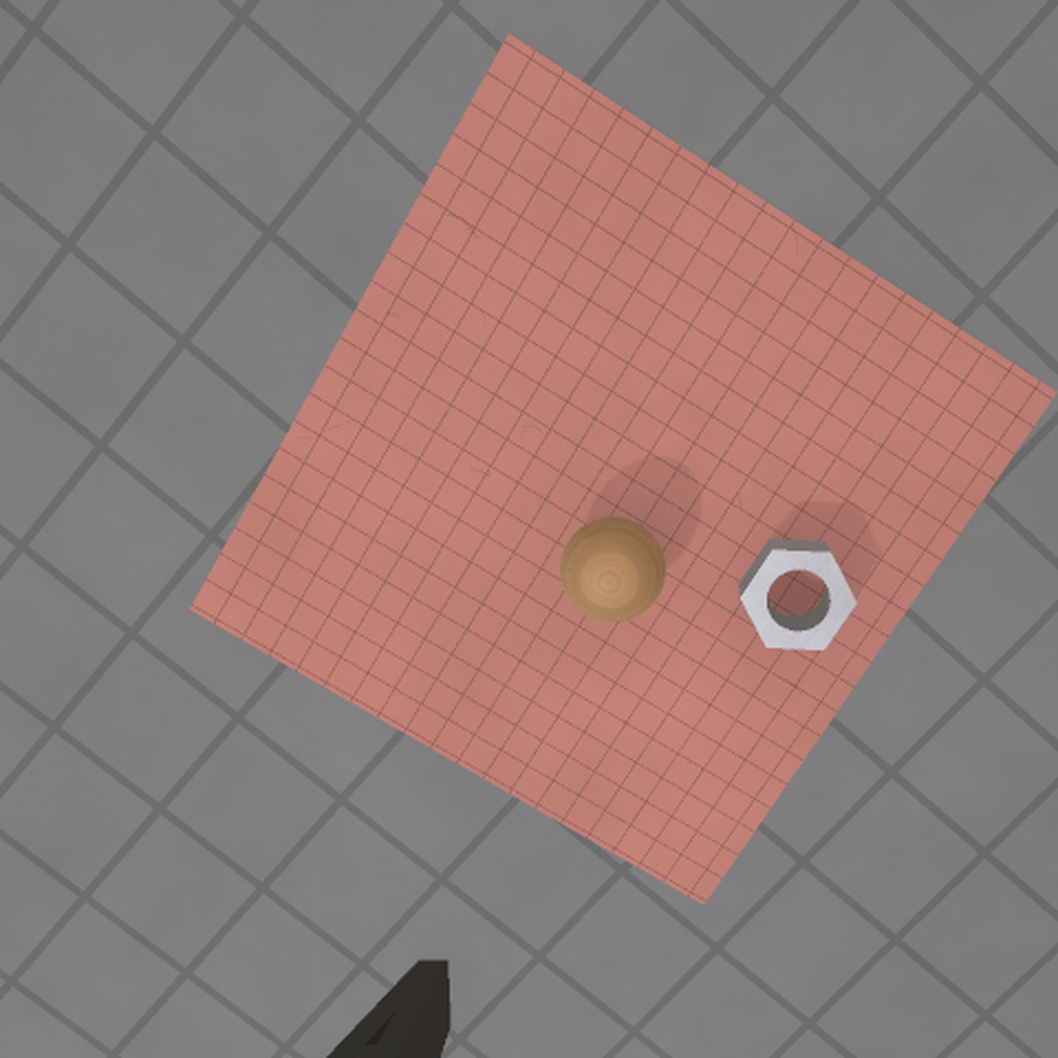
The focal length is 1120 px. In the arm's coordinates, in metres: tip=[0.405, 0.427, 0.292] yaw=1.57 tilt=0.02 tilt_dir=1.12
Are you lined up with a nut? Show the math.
Nut: pixel (805, 624)
Where the gripper would land: (739, 532)
Offset right in the picture ≈ 0.026 m
Offset up in the picture ≈ -0.033 m
Picture right, in the arm's axes = (cos(yaw), sin(yaw)) = (cos(1.57), sin(1.57)) = (0.001, 1.000)
Picture up, in the arm's axes = (-sin(yaw), cos(yaw)) = (-1.000, 0.001)
Move = offset right × picture right + offset up × picture up = 0.026 × (0.001, 1.000) + (-0.033) × (-1.000, 0.001) = (0.033, 0.026) m
Goal = tip + move = (0.405, 0.427) + (0.033, 0.026) = (0.438, 0.453) m
Distance to move = √(0.033² + 0.026²) = 0.042 m
Lined up (within 0.02 m)? 0.042 ≥ 0.02, so no
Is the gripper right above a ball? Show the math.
Ball: pixel (613, 569)
Where the gripper would land: (739, 532)
Offset right in the picture ≈ -0.046 m
Offset up in the picture ≈ -0.006 m
Picture right, in the arm's axes = (cos(yaw), sin(yaw)) = (cos(1.57), sin(1.57)) = (0.001, 1.000)
Picture up, in the arm's axes = (-sin(yaw), cos(yaw)) = (-1.000, 0.001)
Move = offset right × picture right + offset up × picture up = -0.046 × (0.001, 1.000) + (-0.006) × (-1.000, 0.001) = (0.006, -0.046) m
Goal = tip + move = (0.405, 0.427) + (0.006, -0.046) = (0.411, 0.381) m
Distance to move = √(0.006² + (-0.046)²) = 0.046 m
Lined up (within 0.02 m)? 0.046 ≥ 0.02, so no
